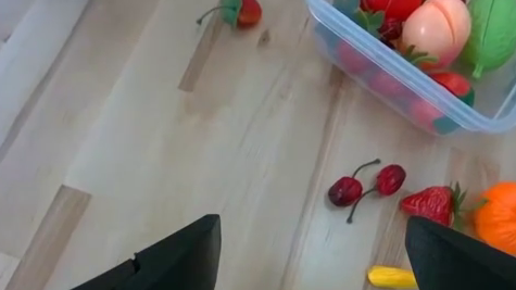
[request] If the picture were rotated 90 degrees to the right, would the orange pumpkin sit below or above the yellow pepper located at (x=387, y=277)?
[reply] below
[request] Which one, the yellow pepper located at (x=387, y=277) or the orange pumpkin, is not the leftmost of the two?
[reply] the orange pumpkin
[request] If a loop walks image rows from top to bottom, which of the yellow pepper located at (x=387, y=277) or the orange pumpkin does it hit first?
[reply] the orange pumpkin
